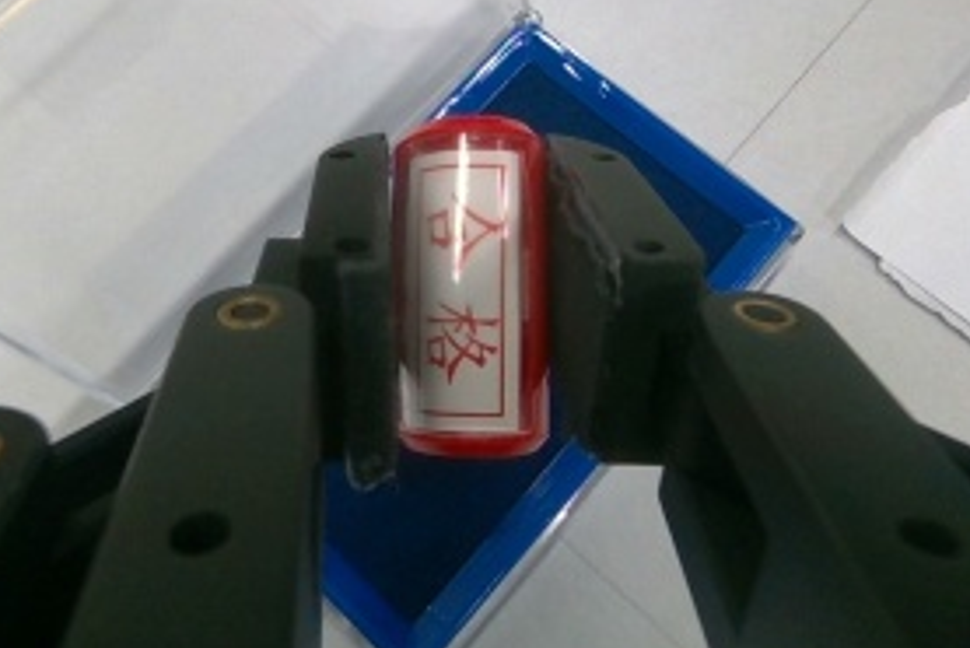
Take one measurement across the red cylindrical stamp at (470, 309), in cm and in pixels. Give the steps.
True span ≈ 4.8 cm
Edges: (468, 117), (472, 456)
Apparent span = √((472 − 468)² + (456 − 117)²) = 339 px
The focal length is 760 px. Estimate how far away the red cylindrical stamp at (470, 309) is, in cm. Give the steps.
Distance = focal length × true span ÷ apparent span = 760 × 4.8 ÷ 339 = 10.8 cm
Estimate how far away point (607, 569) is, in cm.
17.1
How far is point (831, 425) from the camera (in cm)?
6.4
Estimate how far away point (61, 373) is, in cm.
18.6
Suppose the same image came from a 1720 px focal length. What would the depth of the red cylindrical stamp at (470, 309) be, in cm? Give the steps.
Distance = focal length × true span ÷ apparent span = 1720 × 4.8 ÷ 339 = 24.4 cm
